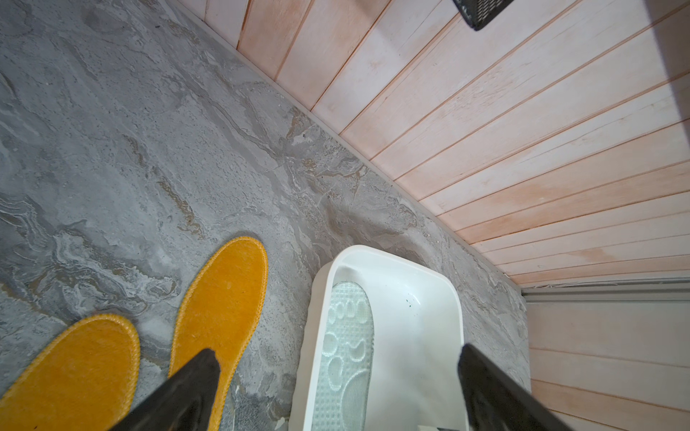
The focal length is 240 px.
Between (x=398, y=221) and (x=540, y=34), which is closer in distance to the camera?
(x=540, y=34)

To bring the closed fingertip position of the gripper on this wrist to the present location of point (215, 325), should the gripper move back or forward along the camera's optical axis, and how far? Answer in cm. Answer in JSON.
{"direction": "forward", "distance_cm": 15.2}

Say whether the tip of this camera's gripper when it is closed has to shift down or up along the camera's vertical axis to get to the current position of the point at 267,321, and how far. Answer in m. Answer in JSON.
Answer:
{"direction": "down", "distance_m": 0.061}

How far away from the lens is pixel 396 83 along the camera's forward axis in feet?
1.133

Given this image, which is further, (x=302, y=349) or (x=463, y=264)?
(x=463, y=264)

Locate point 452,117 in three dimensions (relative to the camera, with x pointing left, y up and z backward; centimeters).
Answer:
(-17.2, 14.5, -36.3)

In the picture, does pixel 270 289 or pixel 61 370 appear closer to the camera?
pixel 61 370

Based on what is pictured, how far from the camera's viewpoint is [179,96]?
0.941 ft

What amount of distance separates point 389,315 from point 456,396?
0.130 metres

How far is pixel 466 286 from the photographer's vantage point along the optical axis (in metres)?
0.513

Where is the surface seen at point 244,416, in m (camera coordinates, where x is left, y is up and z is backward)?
(0.097, -0.190, -0.249)

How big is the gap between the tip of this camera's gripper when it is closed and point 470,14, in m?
0.194

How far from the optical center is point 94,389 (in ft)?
0.636

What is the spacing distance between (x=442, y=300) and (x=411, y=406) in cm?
14.8

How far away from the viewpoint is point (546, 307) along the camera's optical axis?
2.118 ft

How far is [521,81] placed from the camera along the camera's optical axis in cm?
30.4

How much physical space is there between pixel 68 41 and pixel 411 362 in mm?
550

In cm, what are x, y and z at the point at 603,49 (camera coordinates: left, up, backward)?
(-28.6, 17.4, -26.1)

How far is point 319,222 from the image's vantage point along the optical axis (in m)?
0.353

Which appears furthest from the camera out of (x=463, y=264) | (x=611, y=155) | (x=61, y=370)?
(x=463, y=264)

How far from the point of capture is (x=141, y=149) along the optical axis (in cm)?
25.4

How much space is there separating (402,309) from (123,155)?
1.319 ft

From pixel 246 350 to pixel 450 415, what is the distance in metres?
0.286

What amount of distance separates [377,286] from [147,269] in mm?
282

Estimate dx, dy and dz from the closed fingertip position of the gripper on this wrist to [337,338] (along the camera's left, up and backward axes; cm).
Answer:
(0.1, -8.8, -20.8)

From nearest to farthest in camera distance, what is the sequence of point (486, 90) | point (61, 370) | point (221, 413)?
point (61, 370), point (221, 413), point (486, 90)

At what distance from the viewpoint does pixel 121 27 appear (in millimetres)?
271
